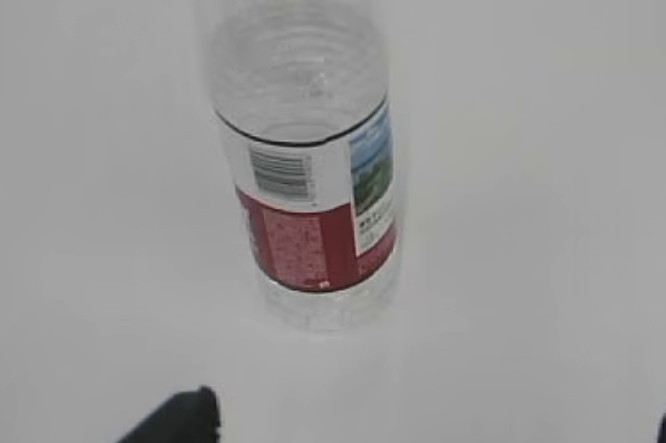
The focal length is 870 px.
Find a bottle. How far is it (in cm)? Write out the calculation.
Location: (293, 55)
Edges: (211, 96), (386, 67)
Size in the image = sqrt((386 - 211)^2 + (96 - 67)^2) = 177 px
True size ≈ 6.0 cm
Depth = focal length * true size / size in the image = 870 * 6.0 / 177 = 29.5 cm
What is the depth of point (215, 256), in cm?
41.5
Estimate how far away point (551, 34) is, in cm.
52.1
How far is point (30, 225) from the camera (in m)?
0.424
